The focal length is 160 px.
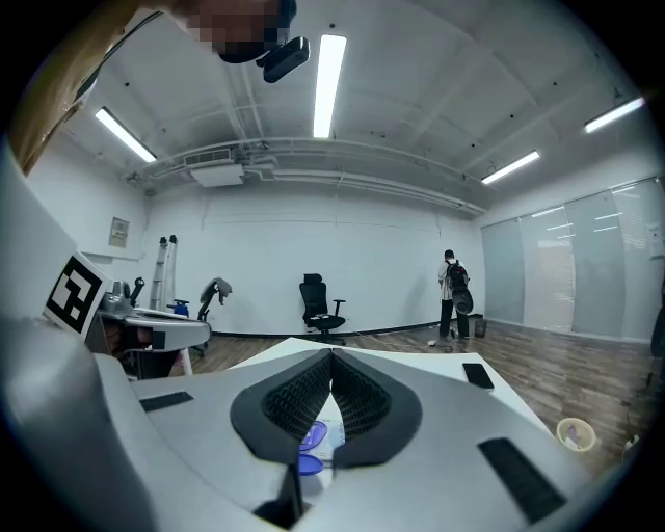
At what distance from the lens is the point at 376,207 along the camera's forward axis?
2.910 meters

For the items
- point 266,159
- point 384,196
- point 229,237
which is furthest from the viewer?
point 384,196

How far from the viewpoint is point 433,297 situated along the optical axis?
3.031 meters

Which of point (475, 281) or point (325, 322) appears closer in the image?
point (325, 322)

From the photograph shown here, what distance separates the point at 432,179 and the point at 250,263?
4200 millimetres

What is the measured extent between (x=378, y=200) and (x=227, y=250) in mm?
3016

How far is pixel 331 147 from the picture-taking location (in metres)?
2.200

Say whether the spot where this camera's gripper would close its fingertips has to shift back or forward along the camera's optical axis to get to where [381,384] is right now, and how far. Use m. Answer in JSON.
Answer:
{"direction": "back", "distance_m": 0.024}

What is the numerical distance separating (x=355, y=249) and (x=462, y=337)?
2548 millimetres

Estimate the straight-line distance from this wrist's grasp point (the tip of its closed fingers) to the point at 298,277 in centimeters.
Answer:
257.0

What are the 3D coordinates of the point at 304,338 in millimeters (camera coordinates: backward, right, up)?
(-2553, -483, -1147)

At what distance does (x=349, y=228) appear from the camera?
2.793 meters

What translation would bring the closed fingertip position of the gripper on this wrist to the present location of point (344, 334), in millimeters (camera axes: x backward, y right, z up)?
(-2606, 210, -1076)

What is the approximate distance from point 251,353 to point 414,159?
4.384 m

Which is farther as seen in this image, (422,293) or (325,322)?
(422,293)

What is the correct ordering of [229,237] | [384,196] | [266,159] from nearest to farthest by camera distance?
[266,159] < [229,237] < [384,196]

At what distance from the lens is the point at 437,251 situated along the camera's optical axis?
3087 mm

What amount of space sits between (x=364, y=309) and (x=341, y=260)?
0.981 m

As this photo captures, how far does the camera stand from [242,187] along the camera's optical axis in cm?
250.5

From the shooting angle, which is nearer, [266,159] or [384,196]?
[266,159]

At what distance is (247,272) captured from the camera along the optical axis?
247.8cm

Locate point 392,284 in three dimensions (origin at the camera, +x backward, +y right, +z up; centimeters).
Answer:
(-289.0, 113.0, -24.4)

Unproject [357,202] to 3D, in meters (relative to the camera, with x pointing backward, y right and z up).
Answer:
(-2.848, 0.476, 1.334)

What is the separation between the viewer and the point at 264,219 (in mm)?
2550

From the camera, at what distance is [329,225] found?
273.3 centimetres

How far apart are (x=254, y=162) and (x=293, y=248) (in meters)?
1.579

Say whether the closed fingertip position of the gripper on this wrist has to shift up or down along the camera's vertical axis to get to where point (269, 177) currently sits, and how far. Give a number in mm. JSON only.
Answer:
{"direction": "up", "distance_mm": 1653}
